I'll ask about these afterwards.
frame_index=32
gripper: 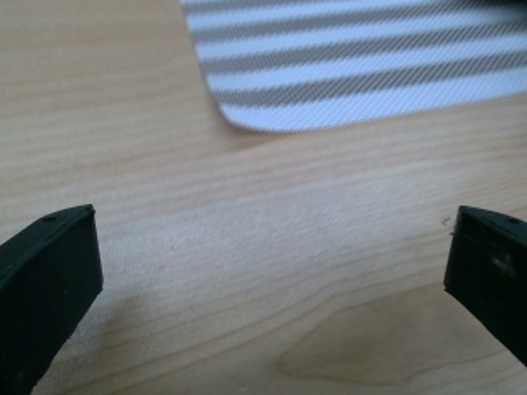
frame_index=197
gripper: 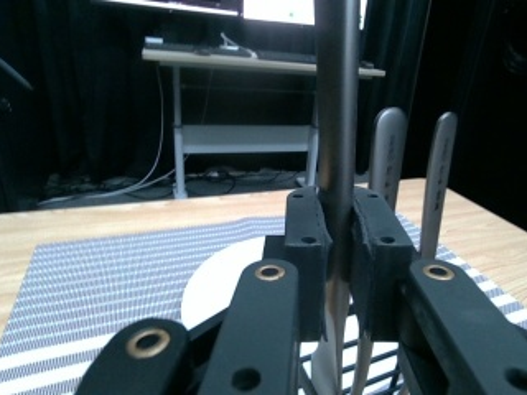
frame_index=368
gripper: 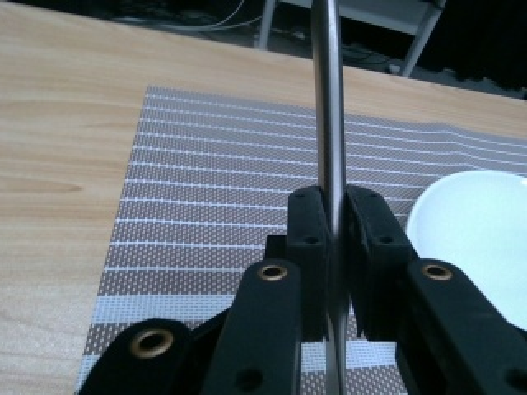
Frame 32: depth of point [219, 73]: 6.0 in
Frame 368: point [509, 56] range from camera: 76.6 in
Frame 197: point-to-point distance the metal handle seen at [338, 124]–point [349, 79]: 0.4 in
